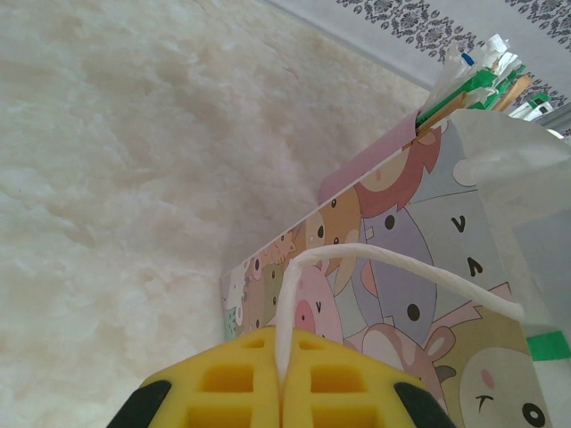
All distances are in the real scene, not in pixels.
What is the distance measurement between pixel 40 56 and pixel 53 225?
0.176 metres

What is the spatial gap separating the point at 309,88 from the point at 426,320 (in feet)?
1.476

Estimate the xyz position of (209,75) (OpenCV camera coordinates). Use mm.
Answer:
(-87, -175, 432)

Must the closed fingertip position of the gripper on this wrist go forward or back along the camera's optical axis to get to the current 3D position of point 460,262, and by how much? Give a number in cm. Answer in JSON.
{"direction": "forward", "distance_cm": 2.3}

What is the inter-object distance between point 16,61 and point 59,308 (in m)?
0.236

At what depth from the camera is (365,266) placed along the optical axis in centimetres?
15.4

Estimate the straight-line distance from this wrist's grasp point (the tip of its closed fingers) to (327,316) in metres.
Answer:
0.083

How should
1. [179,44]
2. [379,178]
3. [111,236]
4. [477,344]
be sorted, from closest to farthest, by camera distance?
[477,344], [379,178], [111,236], [179,44]

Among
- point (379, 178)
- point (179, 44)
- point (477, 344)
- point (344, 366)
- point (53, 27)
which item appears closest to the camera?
point (344, 366)

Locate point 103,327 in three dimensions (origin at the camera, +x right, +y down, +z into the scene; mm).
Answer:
(-143, 90, 282)

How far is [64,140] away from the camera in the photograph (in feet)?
1.056

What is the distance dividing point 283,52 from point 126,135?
279mm

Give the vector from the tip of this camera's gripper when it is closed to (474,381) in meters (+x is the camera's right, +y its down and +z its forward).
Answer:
(0.060, 0.017, 0.014)

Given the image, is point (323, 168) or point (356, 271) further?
point (323, 168)

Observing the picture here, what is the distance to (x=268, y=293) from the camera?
0.791 feet

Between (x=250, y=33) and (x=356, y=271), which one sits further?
(x=250, y=33)

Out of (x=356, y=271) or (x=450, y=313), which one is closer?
(x=450, y=313)

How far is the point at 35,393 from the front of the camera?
248mm

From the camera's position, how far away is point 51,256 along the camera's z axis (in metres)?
0.284

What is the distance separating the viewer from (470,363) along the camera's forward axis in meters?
0.109

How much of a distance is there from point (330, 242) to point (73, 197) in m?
0.246

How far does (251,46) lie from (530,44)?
522 millimetres

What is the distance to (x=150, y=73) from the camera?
0.393 m

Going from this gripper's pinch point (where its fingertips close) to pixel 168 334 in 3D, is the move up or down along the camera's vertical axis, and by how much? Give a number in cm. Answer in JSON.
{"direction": "down", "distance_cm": 6.8}

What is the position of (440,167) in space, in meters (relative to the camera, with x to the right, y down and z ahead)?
(0.058, -0.018, 0.127)

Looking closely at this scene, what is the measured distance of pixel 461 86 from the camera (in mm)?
270

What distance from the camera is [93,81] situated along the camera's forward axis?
1.171 ft
